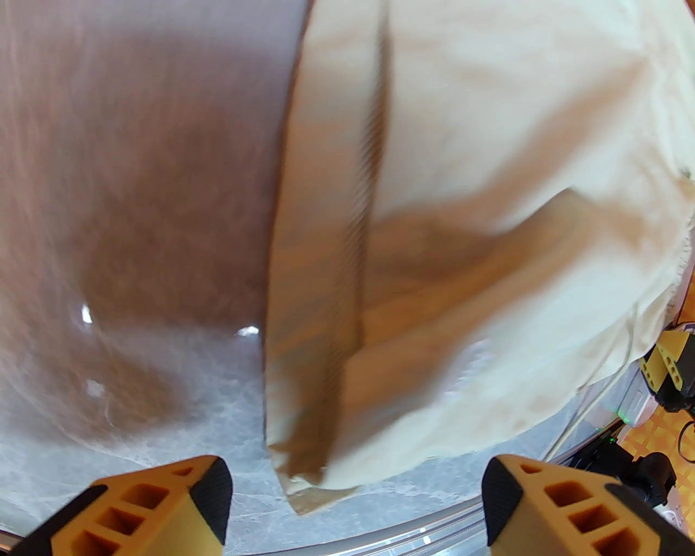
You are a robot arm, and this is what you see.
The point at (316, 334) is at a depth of 111 mm.
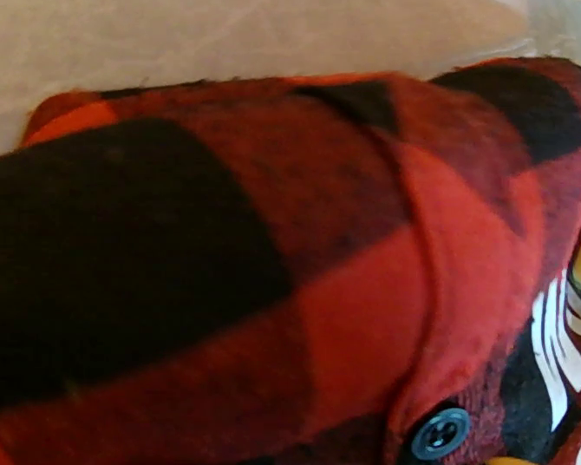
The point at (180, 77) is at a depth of 121 mm.
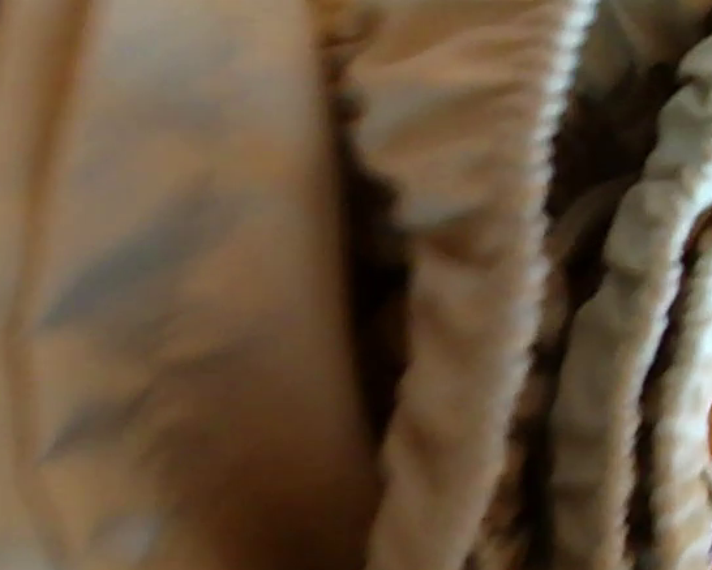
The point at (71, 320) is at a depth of 69 mm.
